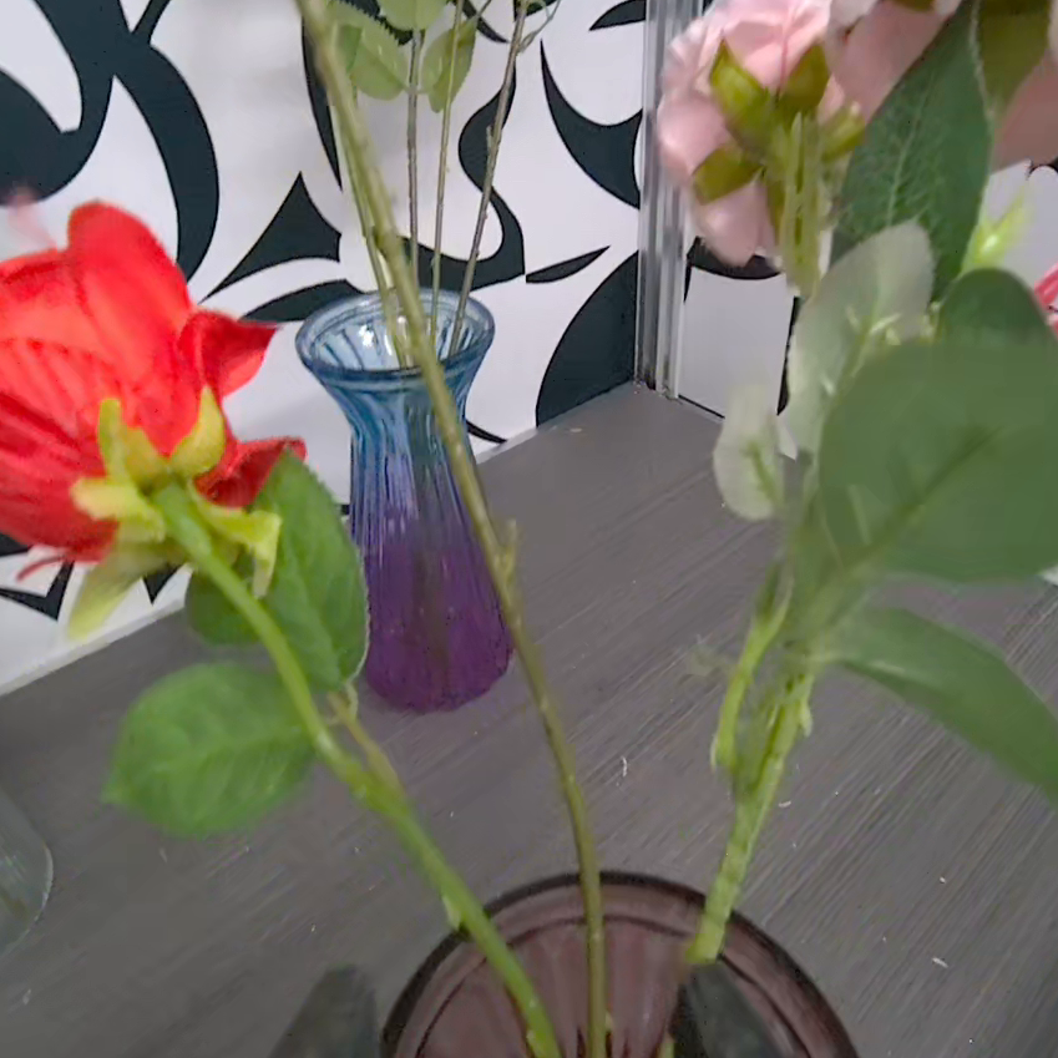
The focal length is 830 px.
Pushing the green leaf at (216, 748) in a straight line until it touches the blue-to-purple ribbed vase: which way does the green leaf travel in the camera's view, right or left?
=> right
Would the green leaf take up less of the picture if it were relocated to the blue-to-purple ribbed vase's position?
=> yes
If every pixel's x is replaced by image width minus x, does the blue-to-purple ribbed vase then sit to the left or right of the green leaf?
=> left
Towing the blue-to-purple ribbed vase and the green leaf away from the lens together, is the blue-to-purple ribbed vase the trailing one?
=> no
